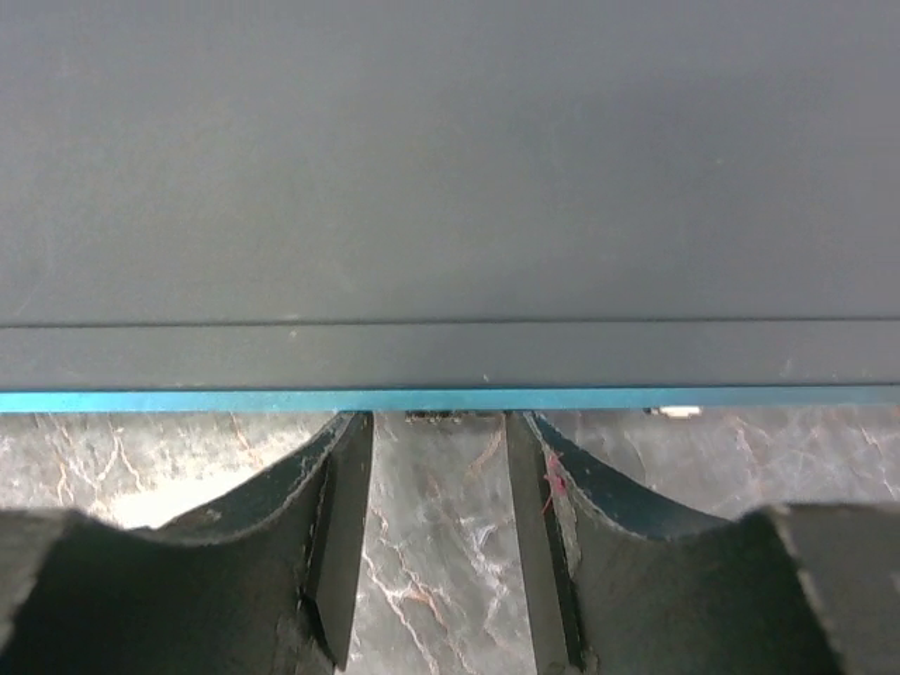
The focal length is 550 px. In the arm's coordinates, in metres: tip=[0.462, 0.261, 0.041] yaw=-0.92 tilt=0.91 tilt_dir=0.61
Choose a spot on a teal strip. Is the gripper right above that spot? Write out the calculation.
Teal strip: pixel (360, 400)
Going straight down, the gripper lands at: (440, 415)
Error right in the picture ~ -0.019 m
Error up in the picture ~ 0.006 m
Picture right, in the arm's axes = (cos(yaw), sin(yaw)) = (cos(-0.92), sin(-0.92)) = (0.606, -0.796)
Picture up, in the arm's axes = (-sin(yaw), cos(yaw)) = (0.796, 0.606)
Move = error right * picture right + error up * picture up = -0.019 * (0.606, -0.796) + 0.006 * (0.796, 0.606) = (-0.007, 0.019) m
Target = tip + move = (0.462, 0.261) + (-0.007, 0.019) = (0.455, 0.280) m
Distance to move = sqrt((-0.007)**2 + 0.019**2) = 0.02025 m
Lined up (within 0.02 m)? 0.02025 >= 0.02, so no
